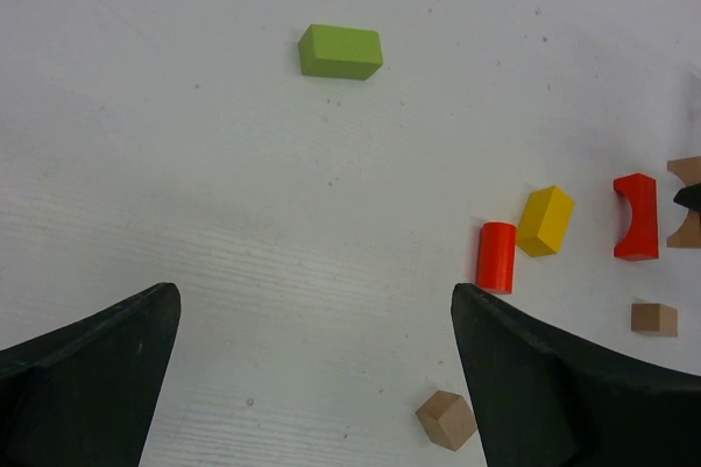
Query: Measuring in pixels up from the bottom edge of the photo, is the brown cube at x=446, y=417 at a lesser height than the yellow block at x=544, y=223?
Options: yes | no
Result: yes
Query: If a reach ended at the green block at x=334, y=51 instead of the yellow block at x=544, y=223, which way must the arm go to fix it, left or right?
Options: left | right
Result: right
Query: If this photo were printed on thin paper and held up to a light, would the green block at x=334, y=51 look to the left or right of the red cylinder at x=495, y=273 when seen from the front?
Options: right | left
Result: left
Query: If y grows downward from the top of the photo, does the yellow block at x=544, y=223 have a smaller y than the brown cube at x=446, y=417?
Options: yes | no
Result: yes
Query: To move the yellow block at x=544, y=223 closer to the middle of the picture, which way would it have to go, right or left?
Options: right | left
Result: left
